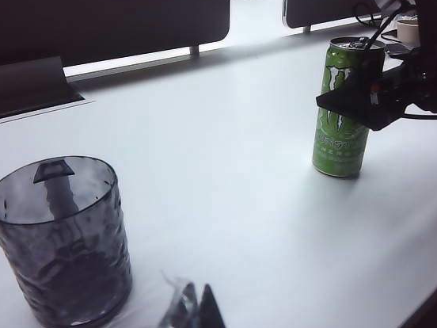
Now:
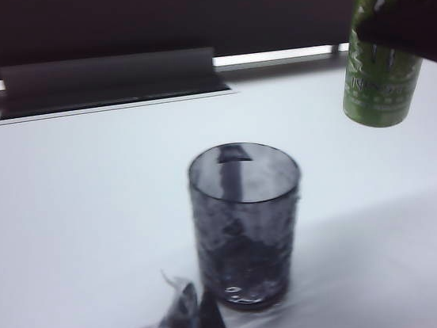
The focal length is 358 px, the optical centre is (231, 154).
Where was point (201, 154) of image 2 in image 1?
[4, 178]
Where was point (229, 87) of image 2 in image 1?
[83, 97]
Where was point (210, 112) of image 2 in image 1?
[60, 126]
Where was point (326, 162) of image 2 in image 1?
[180, 162]
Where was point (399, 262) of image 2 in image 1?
[239, 245]
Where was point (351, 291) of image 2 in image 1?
[193, 283]
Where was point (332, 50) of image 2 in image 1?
[192, 51]
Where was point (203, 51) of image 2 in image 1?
[51, 62]
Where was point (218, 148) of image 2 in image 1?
[33, 166]
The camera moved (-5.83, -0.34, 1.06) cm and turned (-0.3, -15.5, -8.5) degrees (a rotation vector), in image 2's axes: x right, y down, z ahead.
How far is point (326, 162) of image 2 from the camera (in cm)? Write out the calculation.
Same point in image 1: (180, 162)
Lens distortion: small
With the camera's turn undone = (180, 162) rotated by (0.3, 15.5, 8.5) degrees = (277, 160)
Parallax in x = 277 - 326 = -49 px
Pixels from centre = 277 - 231 = 46 px
Depth = (focal length * move right - pixels from centre * move ahead) / parallax = (358 * (-5.83) - 46 * 1.06) / (-49) = (-2087.14 - 48.76) / (-49) = -2135.9 / (-49) = 43.6 cm
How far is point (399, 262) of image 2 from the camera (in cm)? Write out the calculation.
Same point in image 1: (239, 245)
Lens distortion: small
With the camera's turn undone = (239, 245) rotated by (0.3, 15.5, 8.5) degrees = (324, 254)
Parallax in x = 324 - 399 = -75 px
Pixels from centre = 324 - 231 = 93 px
Depth = (focal length * move right - pixels from centre * move ahead) / parallax = (358 * (-5.83) - 93 * 1.06) / (-75) = (-2087.14 - 98.58) / (-75) = -2185.72 / (-75) = 29.1 cm
